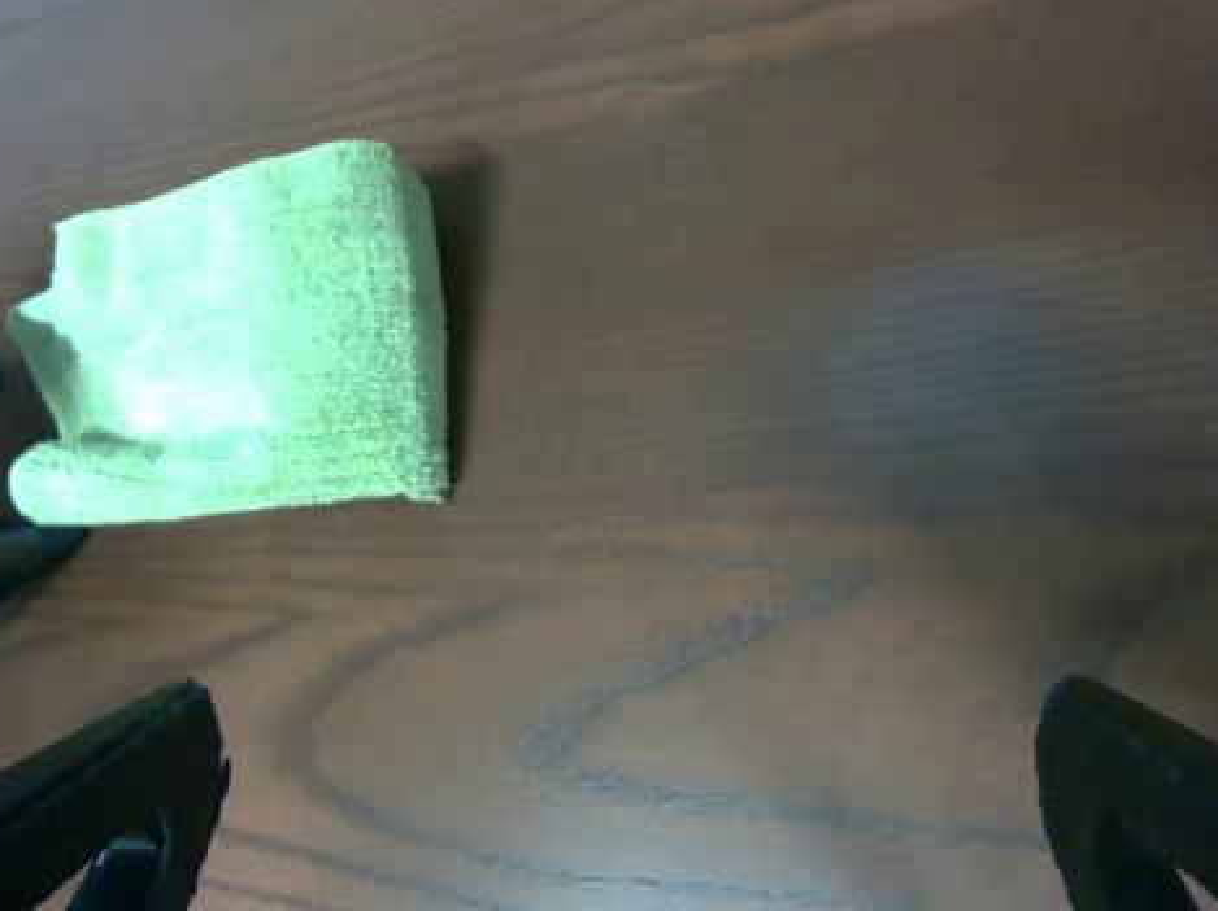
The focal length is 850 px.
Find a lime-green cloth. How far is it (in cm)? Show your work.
Pixel: (227, 336)
Opposite edges: (210, 178), (235, 510)
Size in the image = √((235 - 210)² + (510 - 178)²) = 333 px
Real size ≈ 11.6 cm
Depth = focal length · real size / size in the image = 850 · 11.6 / 333 = 29.6 cm
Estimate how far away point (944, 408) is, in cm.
23.5
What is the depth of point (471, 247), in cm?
32.2
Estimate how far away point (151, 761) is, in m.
0.08
